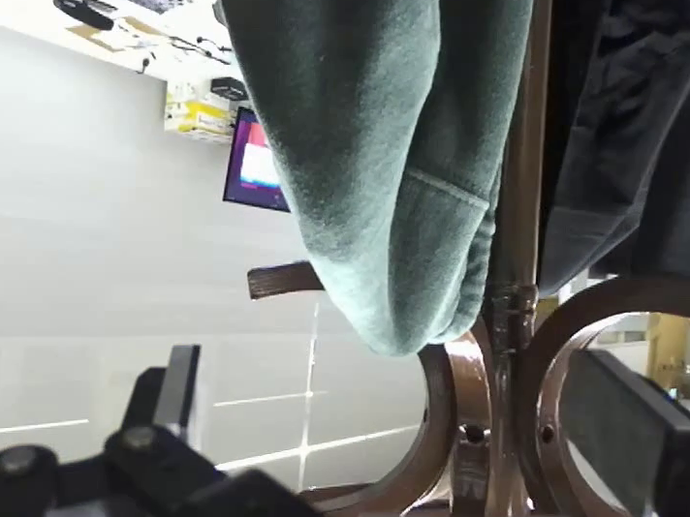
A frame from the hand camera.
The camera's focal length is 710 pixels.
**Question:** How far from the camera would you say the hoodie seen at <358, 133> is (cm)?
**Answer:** Depth: 21 cm.

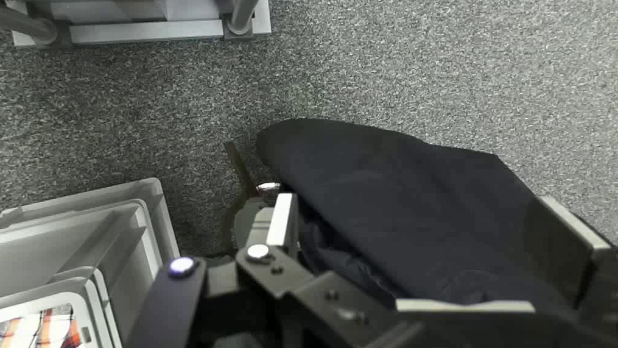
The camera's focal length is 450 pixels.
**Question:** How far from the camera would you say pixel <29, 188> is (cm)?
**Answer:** Depth: 115 cm.

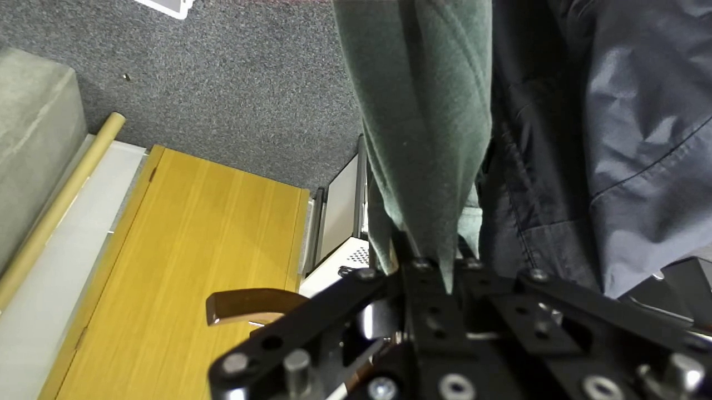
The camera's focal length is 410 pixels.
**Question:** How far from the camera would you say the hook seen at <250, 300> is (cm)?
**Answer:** Depth: 25 cm.

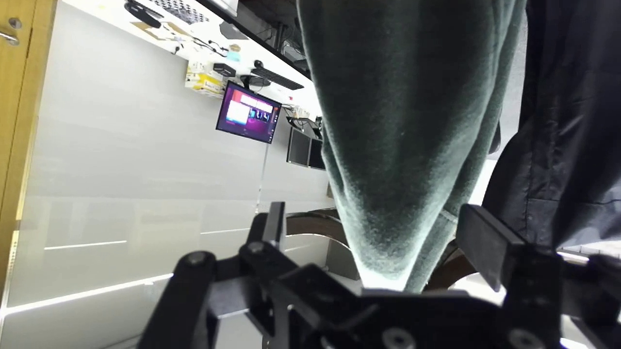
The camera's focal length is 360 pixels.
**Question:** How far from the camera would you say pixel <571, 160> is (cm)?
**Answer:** Depth: 32 cm.

